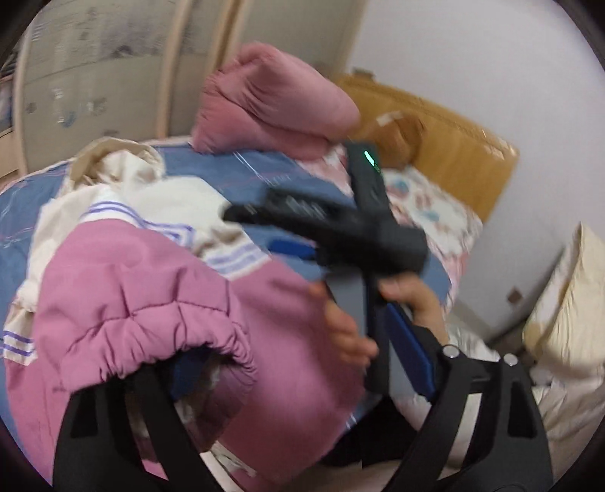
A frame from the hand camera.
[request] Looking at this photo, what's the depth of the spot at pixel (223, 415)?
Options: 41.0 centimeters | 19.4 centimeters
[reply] 19.4 centimeters
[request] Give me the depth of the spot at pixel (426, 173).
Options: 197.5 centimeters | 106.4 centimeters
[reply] 106.4 centimeters
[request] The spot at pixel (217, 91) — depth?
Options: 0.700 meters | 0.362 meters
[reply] 0.700 meters
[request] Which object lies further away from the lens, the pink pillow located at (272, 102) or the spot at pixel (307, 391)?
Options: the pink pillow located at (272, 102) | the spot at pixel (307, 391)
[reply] the pink pillow located at (272, 102)
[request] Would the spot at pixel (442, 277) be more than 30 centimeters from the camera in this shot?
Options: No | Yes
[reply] Yes
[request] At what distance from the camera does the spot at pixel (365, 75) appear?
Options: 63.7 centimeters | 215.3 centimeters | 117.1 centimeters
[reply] 117.1 centimeters
